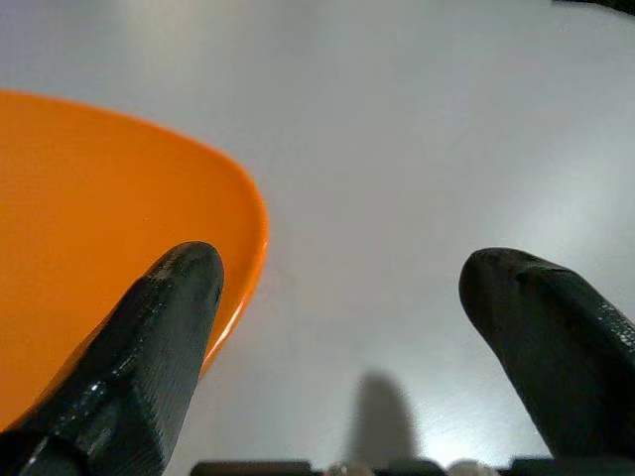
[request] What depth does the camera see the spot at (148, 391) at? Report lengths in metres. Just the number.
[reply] 0.064
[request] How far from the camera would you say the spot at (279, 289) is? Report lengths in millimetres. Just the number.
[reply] 138
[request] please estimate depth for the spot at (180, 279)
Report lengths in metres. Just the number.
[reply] 0.077
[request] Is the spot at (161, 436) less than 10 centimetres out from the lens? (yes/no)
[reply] yes
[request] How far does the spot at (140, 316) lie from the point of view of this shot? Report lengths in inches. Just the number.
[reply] 2.7
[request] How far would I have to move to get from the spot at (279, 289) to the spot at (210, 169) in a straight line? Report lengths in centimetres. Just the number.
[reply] 6.5
